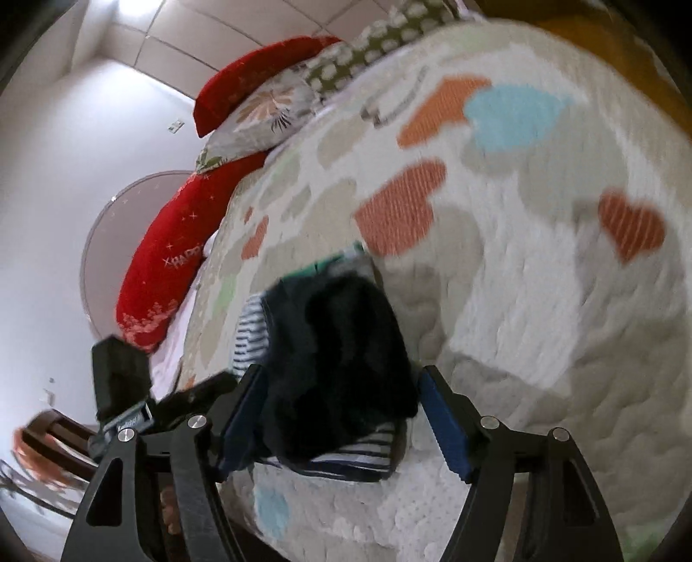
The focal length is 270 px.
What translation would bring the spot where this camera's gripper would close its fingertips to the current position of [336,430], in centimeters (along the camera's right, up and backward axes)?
(-0.4, -2.8, 1.0)

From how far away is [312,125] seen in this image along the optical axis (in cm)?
51.2

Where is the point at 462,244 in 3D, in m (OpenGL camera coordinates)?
(0.071, 0.031, -0.143)

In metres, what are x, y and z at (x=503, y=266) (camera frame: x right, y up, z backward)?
(0.084, 0.017, -0.120)

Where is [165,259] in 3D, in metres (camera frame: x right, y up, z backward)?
(-0.586, 0.128, -0.736)

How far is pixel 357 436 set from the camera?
0.386 feet

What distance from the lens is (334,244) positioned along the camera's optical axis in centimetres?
24.3

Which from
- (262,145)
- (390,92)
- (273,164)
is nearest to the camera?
(390,92)

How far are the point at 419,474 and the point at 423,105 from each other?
0.319 metres

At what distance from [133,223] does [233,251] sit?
4.855ft

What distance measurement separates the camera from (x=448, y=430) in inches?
3.07

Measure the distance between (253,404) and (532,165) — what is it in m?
0.200

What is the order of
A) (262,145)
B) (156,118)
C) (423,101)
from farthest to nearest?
1. (156,118)
2. (262,145)
3. (423,101)

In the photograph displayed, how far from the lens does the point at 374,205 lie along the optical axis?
0.219 meters

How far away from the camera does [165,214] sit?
0.728 m

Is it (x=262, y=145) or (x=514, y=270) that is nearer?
(x=514, y=270)

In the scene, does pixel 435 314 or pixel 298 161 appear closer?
pixel 435 314

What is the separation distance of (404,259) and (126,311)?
3.378 feet

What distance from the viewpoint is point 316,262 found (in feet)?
0.776

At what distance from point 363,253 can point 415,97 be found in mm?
217

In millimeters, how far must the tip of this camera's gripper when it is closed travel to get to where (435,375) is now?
46

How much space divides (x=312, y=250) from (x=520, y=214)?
0.198m

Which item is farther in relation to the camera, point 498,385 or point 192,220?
point 192,220

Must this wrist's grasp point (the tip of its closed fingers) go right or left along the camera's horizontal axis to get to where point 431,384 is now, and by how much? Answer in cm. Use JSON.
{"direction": "right", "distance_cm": 3.5}

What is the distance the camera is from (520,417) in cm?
8.8

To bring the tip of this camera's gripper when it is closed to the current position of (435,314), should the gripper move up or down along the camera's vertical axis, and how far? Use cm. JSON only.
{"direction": "up", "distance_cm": 2.7}

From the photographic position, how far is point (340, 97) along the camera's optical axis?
1.551ft
